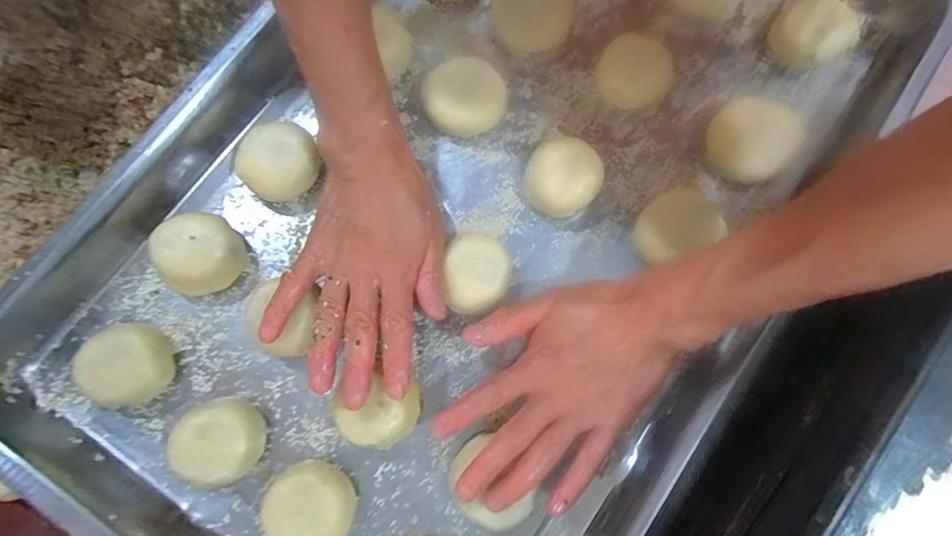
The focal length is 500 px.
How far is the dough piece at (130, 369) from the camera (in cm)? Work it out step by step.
Opposite edges: (71, 366), (176, 366)
True size ≈ 6.5 cm
Size in the image = 176 − 71 = 105 px
Distance from the camera = focal length × true size ÷ size in the image = 500 × 6.5 ÷ 105 = 31.0 cm
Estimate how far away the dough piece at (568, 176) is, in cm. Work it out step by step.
Opposite edges: (563, 134), (563, 218)
True size ≈ 5.8 cm
Size in the image = 218 − 134 = 84 px
Distance from the camera = focal length × true size ÷ size in the image = 500 × 5.8 ÷ 84 = 34.5 cm
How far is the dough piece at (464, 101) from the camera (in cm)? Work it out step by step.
Opposite edges: (420, 95), (508, 95)
True size ≈ 6.3 cm
Size in the image = 508 − 420 = 88 px
Distance from the camera = focal length × true size ÷ size in the image = 500 × 6.3 ÷ 88 = 35.8 cm
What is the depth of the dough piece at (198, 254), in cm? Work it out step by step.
Opposite edges: (148, 254), (249, 254)
True size ≈ 6.6 cm
Size in the image = 249 − 148 = 101 px
Distance from the camera = focal length × true size ÷ size in the image = 500 × 6.6 ÷ 101 = 32.7 cm
